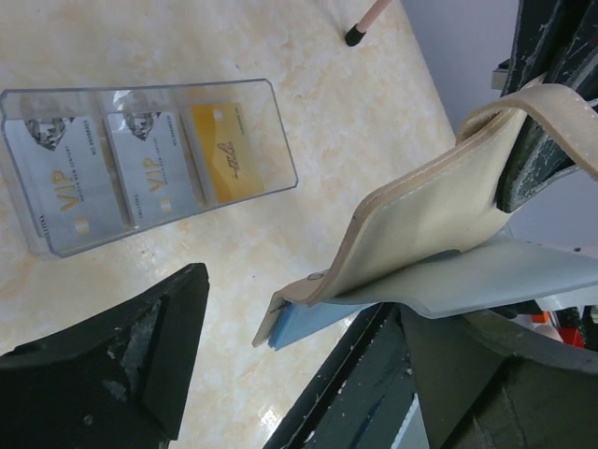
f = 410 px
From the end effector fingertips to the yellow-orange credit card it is 227 mm.
